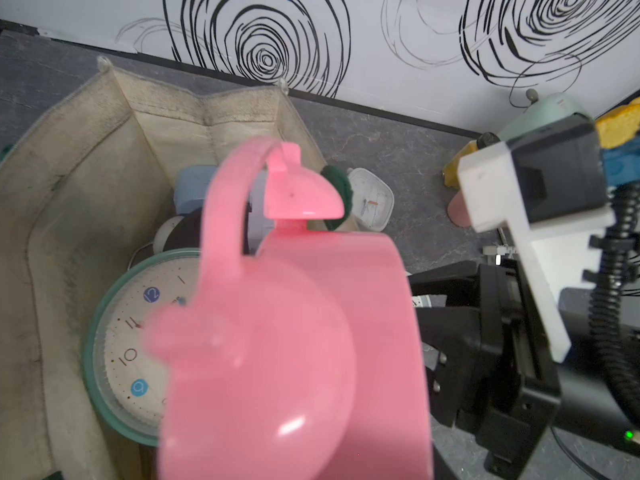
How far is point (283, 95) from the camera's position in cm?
20.1

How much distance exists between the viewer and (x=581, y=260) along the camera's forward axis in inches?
4.55

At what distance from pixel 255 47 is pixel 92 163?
1.358 ft

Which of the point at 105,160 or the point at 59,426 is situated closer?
the point at 59,426

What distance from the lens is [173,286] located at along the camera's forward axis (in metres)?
0.201

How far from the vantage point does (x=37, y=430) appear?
0.451ft

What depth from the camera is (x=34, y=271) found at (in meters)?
0.157

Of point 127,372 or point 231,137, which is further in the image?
point 231,137

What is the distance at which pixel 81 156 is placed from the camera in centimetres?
17.6

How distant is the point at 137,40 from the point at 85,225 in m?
0.451

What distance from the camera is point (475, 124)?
633 mm

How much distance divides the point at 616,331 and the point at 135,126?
1.013ft

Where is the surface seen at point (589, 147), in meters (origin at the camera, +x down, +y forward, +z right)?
(-0.030, 0.093, 0.095)

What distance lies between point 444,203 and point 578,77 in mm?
366

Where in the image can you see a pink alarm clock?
[297, 333]

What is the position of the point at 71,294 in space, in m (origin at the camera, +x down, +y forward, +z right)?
(0.034, 0.179, -0.163)

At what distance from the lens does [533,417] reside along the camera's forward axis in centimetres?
10.5

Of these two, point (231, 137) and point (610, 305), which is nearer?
point (610, 305)
